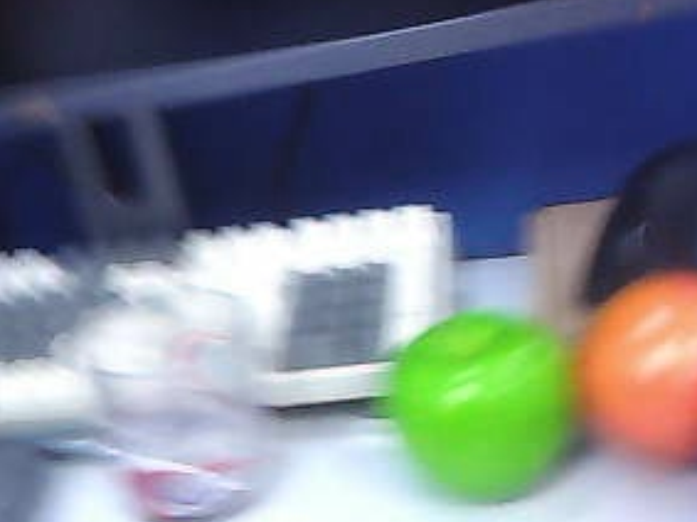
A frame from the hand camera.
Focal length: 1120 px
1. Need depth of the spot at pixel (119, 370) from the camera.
~47.2 cm
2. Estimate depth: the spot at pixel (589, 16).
~50.2 cm
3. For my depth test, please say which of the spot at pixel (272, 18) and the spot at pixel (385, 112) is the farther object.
the spot at pixel (385, 112)
